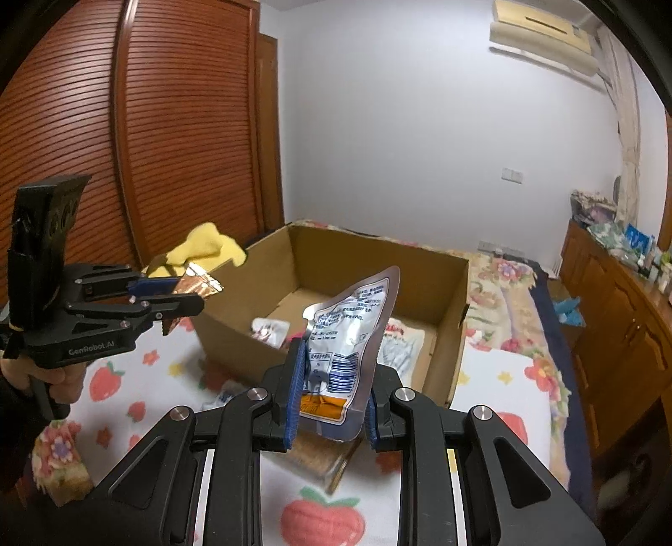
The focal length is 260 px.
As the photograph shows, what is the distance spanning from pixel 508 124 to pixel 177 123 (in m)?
1.983

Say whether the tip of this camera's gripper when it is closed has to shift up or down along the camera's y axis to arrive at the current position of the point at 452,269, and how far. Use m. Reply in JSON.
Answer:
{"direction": "up", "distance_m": 0.051}

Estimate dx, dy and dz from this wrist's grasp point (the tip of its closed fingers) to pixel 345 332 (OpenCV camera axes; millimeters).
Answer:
(6, -14, -22)

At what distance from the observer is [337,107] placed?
1751 mm

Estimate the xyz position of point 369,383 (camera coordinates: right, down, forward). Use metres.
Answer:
(0.014, 0.037, 0.086)

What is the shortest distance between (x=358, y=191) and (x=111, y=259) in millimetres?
1845

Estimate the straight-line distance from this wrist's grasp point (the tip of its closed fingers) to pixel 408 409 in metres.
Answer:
0.063

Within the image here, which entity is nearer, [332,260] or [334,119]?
[332,260]

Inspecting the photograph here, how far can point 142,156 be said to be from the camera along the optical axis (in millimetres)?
642

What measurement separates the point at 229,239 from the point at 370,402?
83.6cm

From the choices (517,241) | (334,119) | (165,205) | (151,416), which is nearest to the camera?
(151,416)

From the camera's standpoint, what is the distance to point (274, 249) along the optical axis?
418mm

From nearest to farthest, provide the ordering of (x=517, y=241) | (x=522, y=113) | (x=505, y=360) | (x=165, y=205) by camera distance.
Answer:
(x=505, y=360) < (x=165, y=205) < (x=522, y=113) < (x=517, y=241)

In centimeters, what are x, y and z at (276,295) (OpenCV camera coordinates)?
(-9.1, 2.8, 43.9)

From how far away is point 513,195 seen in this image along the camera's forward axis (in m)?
1.496

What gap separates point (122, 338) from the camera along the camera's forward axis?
11.3 cm

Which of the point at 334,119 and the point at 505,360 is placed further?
the point at 334,119

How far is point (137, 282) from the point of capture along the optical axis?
0.558 ft

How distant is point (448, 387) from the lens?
165mm

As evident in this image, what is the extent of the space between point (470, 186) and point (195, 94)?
71.83 inches

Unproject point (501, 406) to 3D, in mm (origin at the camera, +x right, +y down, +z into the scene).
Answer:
(216, 160, 243)

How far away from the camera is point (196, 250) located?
2.351 feet

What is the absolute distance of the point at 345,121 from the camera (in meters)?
1.792

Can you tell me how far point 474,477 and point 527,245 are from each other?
2.219m

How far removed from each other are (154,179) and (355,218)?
5.630 feet

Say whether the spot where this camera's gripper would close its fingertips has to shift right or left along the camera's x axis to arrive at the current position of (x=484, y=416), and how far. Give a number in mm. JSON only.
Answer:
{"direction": "right", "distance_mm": 47}

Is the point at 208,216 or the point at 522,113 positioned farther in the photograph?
the point at 522,113
